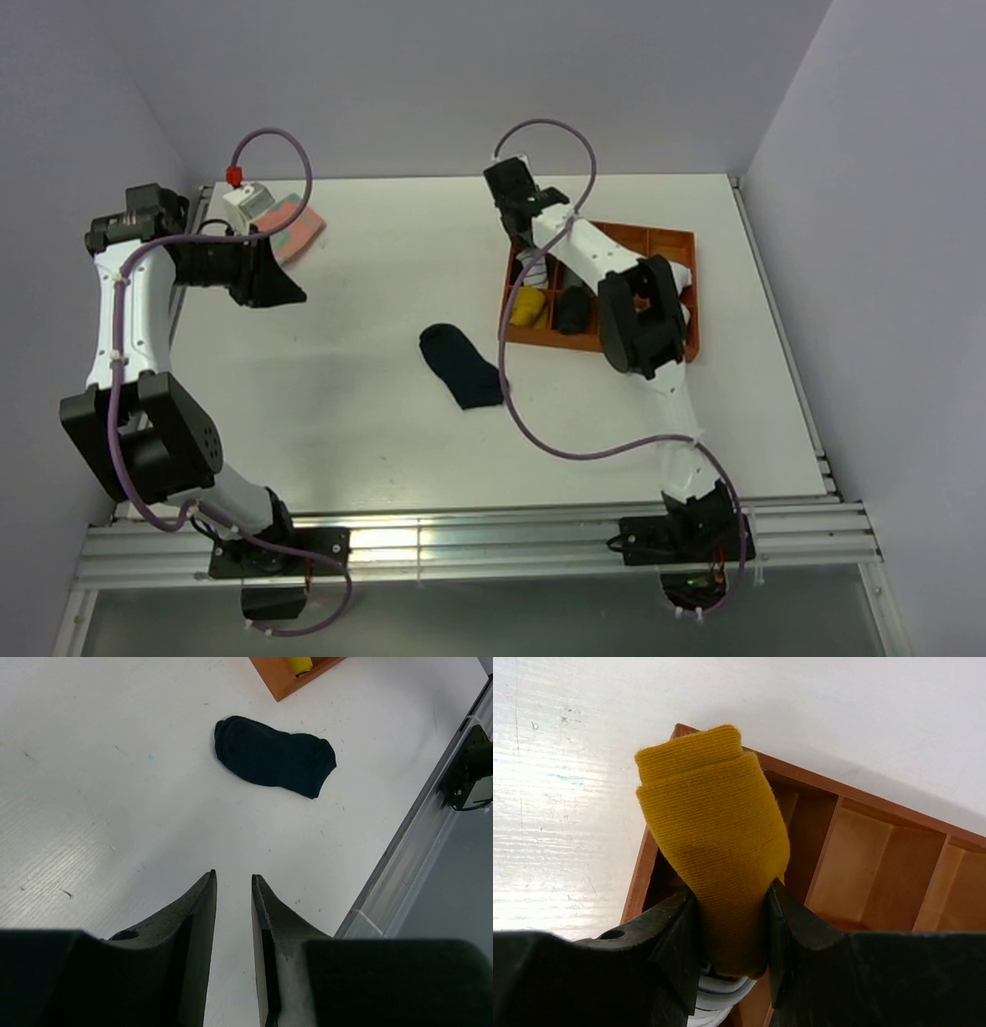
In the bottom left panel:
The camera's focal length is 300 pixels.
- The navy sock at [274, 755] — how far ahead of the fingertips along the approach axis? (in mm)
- Roughly 275 mm ahead of the tips.
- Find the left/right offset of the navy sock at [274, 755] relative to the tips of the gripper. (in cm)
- 4.2 cm right to line up with the navy sock at [274, 755].
